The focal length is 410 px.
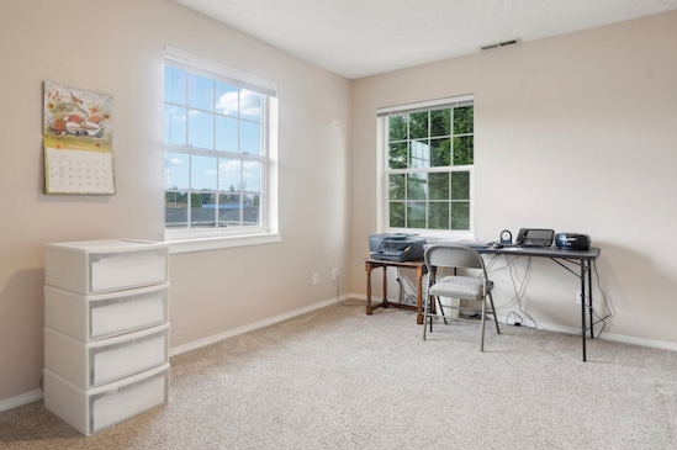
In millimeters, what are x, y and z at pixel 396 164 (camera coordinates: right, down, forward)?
(665, -692, 4654)

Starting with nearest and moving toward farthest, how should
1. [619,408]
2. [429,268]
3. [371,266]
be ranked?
[619,408] < [429,268] < [371,266]

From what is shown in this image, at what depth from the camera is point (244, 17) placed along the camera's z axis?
3225 millimetres

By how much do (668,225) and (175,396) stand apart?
12.0 ft

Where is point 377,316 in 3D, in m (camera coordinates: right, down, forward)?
(0.39, 0.89, 4.06)

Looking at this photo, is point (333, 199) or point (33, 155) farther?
point (333, 199)

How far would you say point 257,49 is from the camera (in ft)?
11.9

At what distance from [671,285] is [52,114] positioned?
438 centimetres

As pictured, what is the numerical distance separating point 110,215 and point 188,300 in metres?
0.86

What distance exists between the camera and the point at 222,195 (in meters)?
3.53

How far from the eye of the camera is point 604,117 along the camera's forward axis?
3273mm

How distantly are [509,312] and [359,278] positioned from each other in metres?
1.70

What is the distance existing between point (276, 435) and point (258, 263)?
190 centimetres

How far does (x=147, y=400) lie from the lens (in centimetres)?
226

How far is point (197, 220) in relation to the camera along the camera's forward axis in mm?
3350

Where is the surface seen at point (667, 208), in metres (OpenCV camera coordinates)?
(2.52, -0.12, 3.04)

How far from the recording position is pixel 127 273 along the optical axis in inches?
85.4

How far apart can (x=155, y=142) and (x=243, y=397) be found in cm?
182

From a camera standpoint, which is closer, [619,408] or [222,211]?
[619,408]

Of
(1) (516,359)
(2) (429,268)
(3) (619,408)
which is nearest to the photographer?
(3) (619,408)

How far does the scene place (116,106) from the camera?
271 cm

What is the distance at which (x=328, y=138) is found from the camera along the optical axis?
4482 millimetres

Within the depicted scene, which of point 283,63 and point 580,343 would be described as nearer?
point 580,343
